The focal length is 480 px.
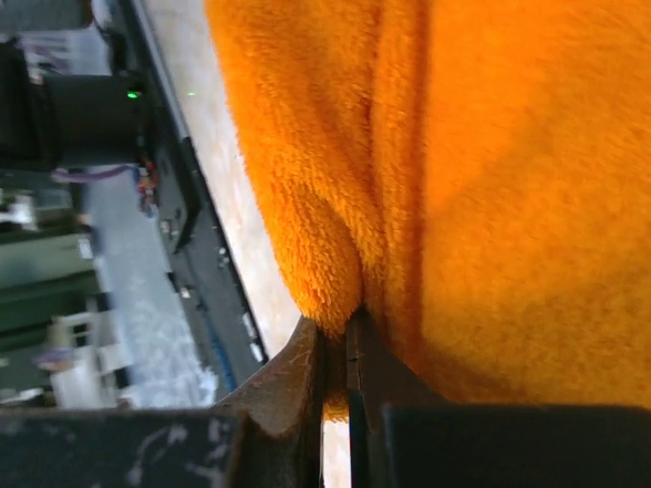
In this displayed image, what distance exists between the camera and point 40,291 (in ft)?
12.561

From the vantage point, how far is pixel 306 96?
120mm

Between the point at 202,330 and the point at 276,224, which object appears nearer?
the point at 276,224

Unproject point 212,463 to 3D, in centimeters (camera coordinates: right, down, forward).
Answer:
(-0.7, 1.4, 3.2)

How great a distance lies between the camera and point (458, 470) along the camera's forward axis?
3.1cm

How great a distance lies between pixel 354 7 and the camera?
120 mm

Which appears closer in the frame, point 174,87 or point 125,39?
point 174,87

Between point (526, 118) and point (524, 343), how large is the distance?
5.0cm

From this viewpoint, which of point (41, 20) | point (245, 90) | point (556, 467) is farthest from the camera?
point (245, 90)

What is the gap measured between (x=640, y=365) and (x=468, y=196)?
50 millimetres

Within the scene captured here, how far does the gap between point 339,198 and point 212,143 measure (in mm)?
179

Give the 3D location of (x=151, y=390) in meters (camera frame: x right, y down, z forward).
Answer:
(-0.210, 0.177, 0.588)

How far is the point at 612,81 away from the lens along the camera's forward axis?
0.082 meters

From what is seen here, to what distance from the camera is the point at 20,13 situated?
7.8 cm

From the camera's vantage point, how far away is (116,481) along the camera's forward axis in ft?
0.103

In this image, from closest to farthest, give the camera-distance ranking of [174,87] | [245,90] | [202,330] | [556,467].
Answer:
1. [556,467]
2. [245,90]
3. [174,87]
4. [202,330]

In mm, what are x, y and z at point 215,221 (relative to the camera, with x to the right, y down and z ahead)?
(-67, -14, 301)

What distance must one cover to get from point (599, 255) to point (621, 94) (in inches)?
1.17

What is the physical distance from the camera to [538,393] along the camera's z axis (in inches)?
4.10

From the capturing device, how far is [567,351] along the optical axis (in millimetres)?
97

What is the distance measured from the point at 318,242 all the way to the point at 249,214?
13.8cm

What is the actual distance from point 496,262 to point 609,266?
0.083ft

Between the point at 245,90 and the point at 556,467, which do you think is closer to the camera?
the point at 556,467
